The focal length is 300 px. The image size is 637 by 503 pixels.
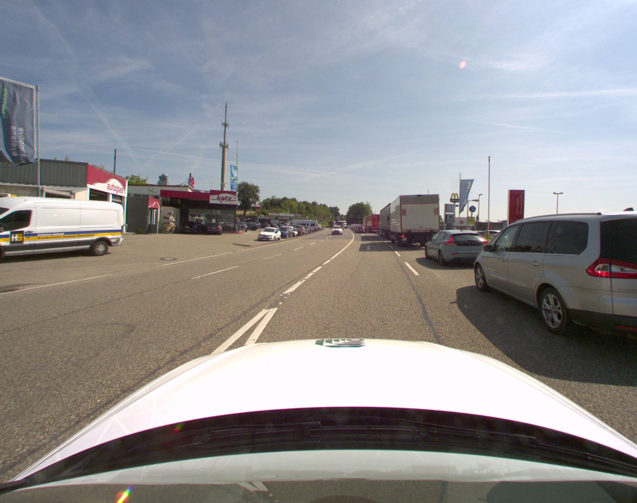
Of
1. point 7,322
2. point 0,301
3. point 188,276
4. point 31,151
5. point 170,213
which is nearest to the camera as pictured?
point 7,322

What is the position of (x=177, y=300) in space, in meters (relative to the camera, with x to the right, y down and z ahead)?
(-2.98, 1.00, 6.71)

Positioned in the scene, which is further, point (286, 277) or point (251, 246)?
point (251, 246)

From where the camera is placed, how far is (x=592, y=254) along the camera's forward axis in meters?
3.46

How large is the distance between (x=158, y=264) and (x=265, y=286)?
8269mm

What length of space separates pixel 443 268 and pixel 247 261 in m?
8.62

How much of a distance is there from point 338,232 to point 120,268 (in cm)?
4167

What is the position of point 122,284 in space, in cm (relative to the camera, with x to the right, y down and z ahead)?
(-558, 89, 905)

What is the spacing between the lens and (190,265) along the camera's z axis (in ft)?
44.3

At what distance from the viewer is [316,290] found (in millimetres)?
7385

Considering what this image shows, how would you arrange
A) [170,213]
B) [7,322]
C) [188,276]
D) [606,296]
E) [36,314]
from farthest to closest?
1. [170,213]
2. [188,276]
3. [36,314]
4. [7,322]
5. [606,296]

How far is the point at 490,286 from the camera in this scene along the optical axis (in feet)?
21.7

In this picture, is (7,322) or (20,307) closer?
(7,322)

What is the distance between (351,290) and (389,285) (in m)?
1.15

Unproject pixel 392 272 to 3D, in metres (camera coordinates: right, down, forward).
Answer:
(2.49, 0.68, 9.91)

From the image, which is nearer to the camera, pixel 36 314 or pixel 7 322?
pixel 7 322

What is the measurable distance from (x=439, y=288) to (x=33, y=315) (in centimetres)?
821

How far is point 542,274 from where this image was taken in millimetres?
4367

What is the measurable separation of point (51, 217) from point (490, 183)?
2941 centimetres

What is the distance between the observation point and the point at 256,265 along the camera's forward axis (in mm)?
12756

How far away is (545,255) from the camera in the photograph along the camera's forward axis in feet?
14.2

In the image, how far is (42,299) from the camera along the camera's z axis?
7.14m

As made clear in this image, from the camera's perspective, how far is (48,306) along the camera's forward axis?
21.7 feet
